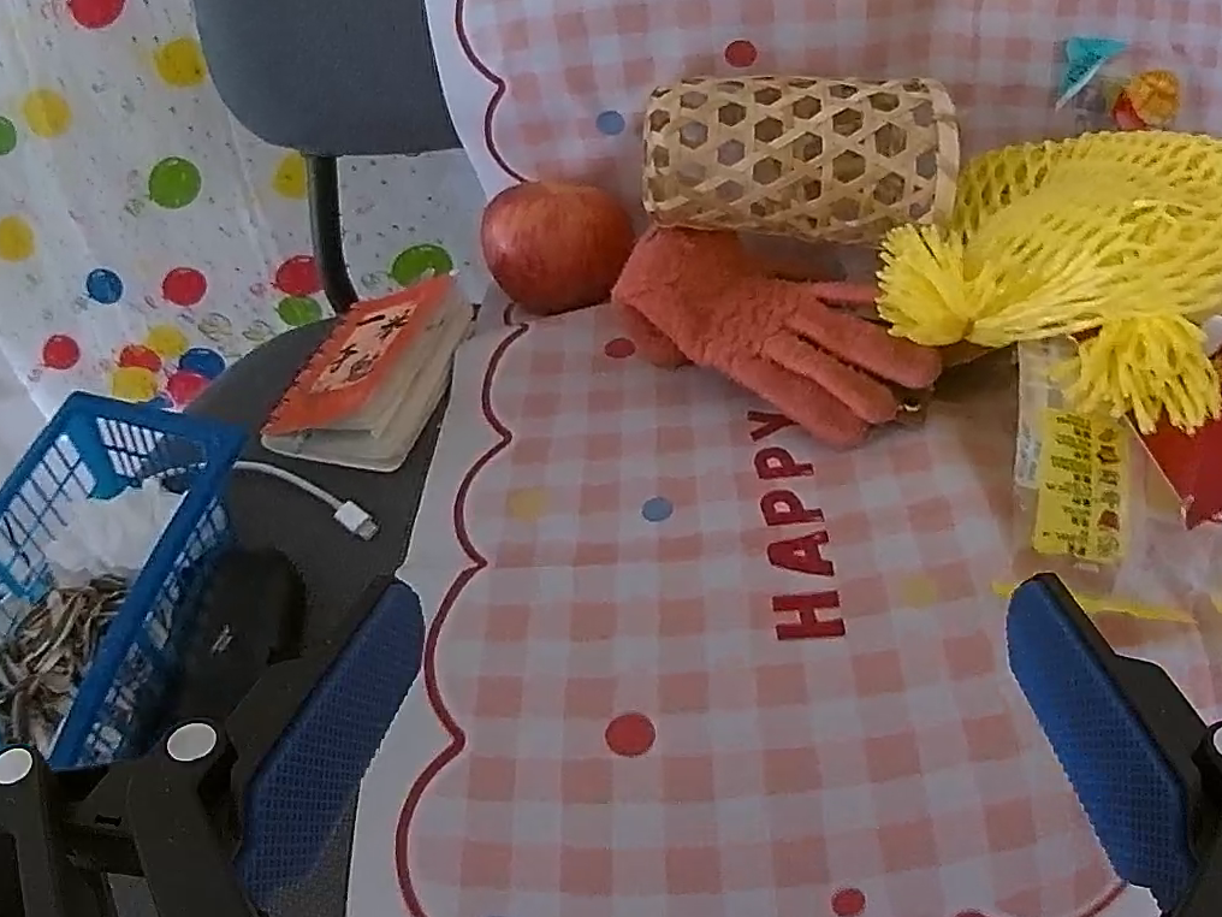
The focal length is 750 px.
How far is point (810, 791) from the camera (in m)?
0.192
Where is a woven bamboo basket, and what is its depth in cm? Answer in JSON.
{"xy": [749, 154], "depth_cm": 30.3}
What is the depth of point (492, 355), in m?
0.351
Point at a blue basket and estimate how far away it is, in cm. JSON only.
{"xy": [101, 448], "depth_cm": 23.5}
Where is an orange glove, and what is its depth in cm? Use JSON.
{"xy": [695, 301], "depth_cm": 32.1}
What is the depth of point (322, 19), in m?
0.319
